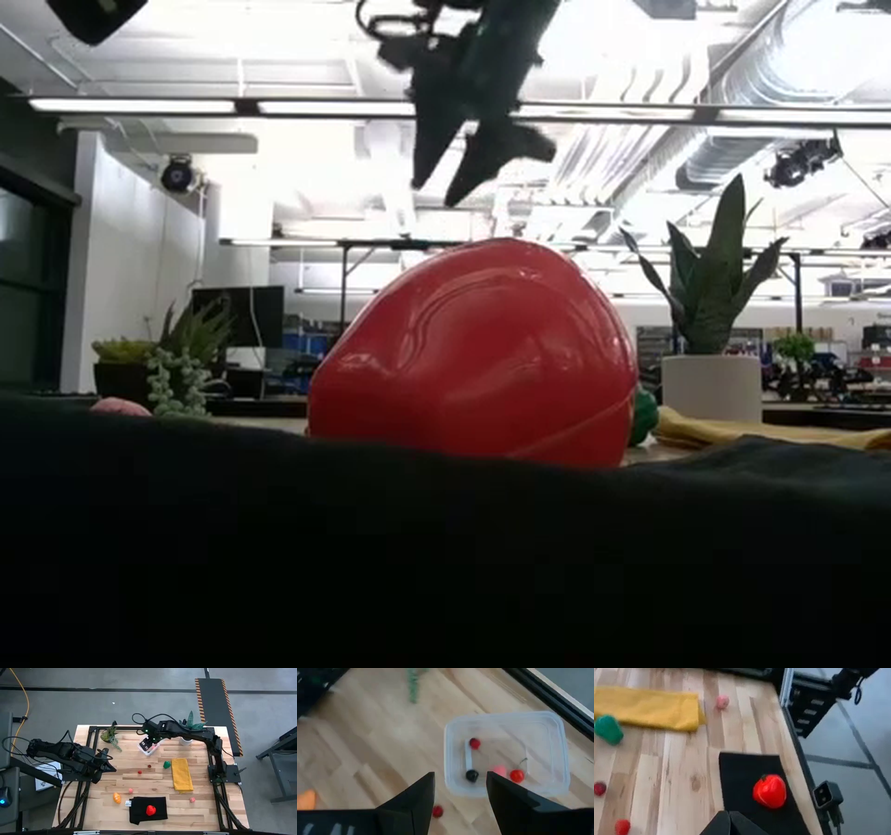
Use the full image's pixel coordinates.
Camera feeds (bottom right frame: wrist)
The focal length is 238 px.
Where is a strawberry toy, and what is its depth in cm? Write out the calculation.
Position in the image: (770, 791)
Opposite edges: (752, 791), (786, 791)
Apparent span = 786 - 752 = 34 px
True span ≈ 6.2 cm
Depth = focal length × true span / apparent span = 238 × 6.2 / 34 = 43.4 cm
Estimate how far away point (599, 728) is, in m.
0.426
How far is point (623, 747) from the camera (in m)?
0.457
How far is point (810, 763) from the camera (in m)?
1.897
